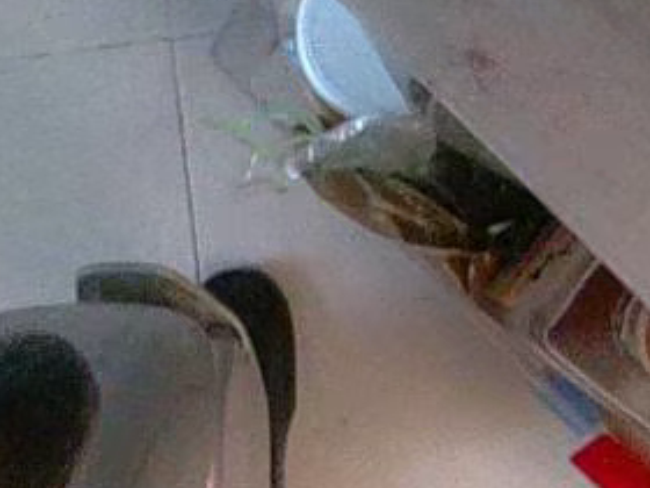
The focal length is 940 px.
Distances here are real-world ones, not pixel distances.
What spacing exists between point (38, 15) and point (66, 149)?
0.089 m

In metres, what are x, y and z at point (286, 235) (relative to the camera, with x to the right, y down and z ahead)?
(-0.025, -0.005, 0.624)

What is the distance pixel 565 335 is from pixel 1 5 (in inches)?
17.88

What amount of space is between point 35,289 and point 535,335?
394 mm

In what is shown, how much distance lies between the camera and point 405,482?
62.8 centimetres

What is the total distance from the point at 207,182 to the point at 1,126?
0.143m

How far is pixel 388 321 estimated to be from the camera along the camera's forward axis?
0.624 metres

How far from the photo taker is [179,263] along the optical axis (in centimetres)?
63.0

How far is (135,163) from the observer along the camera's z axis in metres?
0.627

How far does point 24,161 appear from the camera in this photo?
2.072 ft

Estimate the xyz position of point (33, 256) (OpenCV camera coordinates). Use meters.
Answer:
(-0.196, 0.009, 0.633)

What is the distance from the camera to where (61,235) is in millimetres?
632

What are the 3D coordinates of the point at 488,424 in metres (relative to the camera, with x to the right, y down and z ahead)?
(0.110, 0.121, 0.627)

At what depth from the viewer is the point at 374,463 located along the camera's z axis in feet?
2.065

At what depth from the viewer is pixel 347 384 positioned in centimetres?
62.6

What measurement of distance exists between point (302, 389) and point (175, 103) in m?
0.206

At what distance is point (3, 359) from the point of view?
0.091 m
